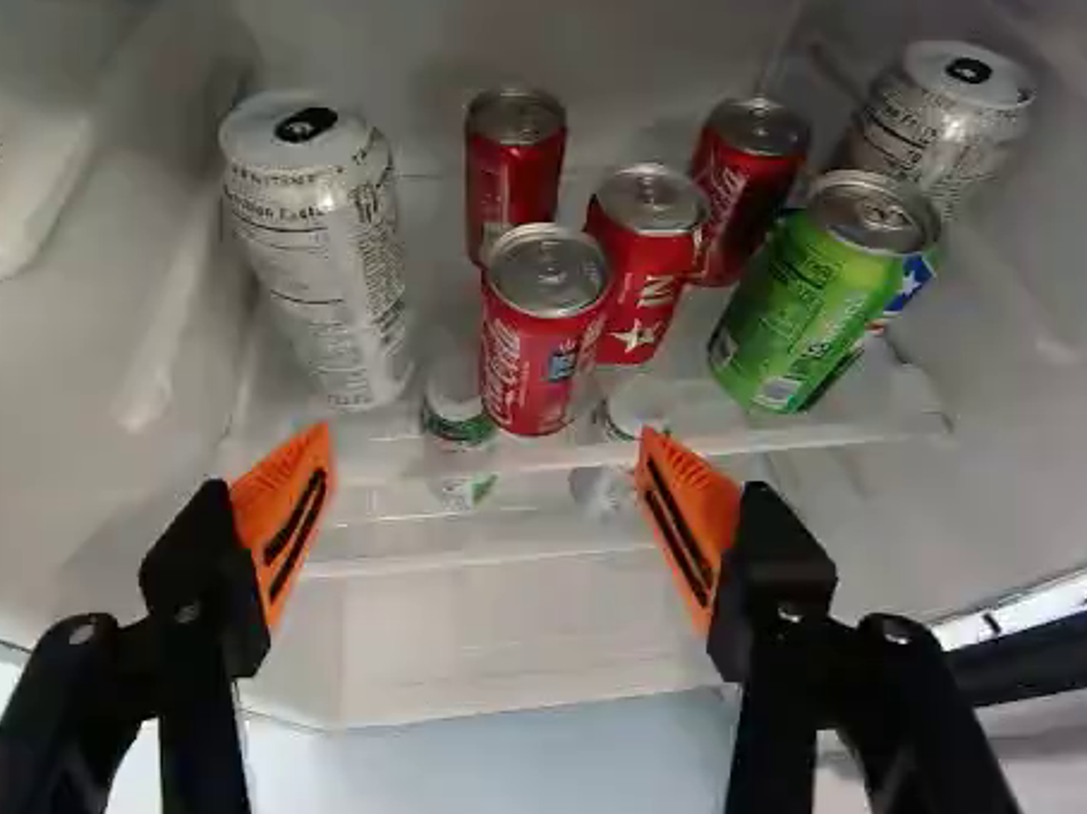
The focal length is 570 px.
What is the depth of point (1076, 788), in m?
0.210
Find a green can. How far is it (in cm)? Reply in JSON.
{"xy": [808, 302], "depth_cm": 25.0}
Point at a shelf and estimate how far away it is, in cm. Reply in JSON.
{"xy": [846, 405], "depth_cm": 31.7}
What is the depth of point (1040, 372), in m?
0.259
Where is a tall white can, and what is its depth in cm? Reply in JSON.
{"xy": [324, 259], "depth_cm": 22.4}
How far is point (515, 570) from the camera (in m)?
0.619
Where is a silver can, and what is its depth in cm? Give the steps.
Pixel: (937, 120)
Opposite edges: (902, 181), (983, 48)
Apparent size = √((983 − 902)² + (181 − 48)²) = 156 px
True size ≈ 7.0 cm
Distance from the camera = focal length × true size ÷ apparent size = 570 × 7.0 ÷ 156 = 25.6 cm
